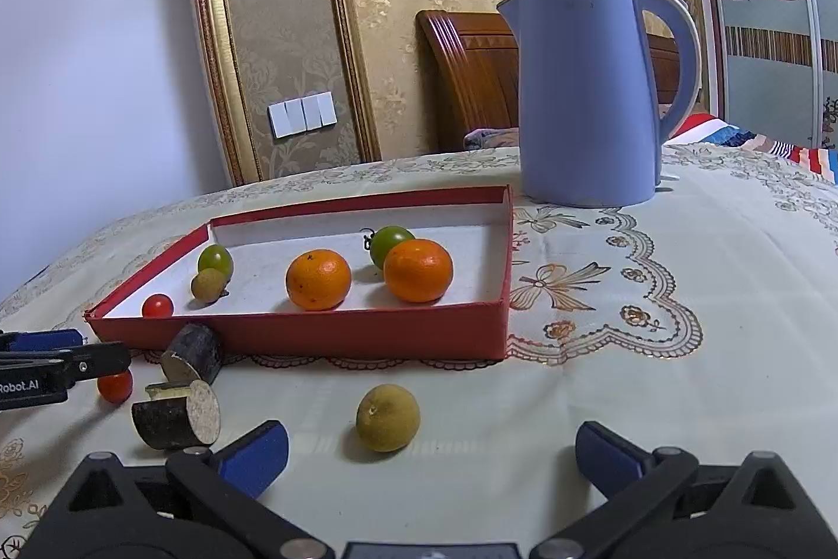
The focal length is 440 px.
Question: In a camera coordinate system whose z axis points into the scene, would the yellow-green fruit @ 386,416 sit at a higher z than the orange @ 318,275?
Answer: no

Question: Would moving the gripper leftward in the image take it from the orange @ 318,275 toward the blue kettle?
Answer: no

Question: Would a camera move just long enough to touch the orange @ 318,275 be too short to touch the yellow-green fruit @ 386,416?
Answer: no

Question: In a right-to-left scan of the image, is the blue kettle met after or before the midpoint?
Answer: before

Question: To slide the red tray @ 256,320 to the horizontal centre of the photo, which way should it move, left or right?
Answer: right

